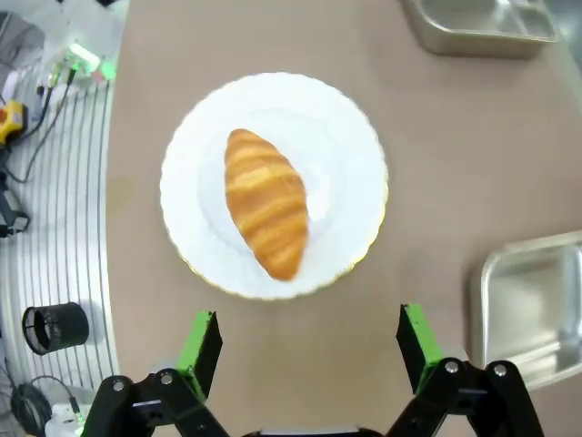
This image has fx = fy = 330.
longest side of the croissant at <265, 214>: 12 cm.
direct distance the floor grating at <45, 209>–the croissant at <265, 214>: 54 cm.
grip width for the croissant at <265, 214>: 7 cm.
the floor grating at <45, 209>/the croissant at <265, 214> farther from lens: The floor grating.
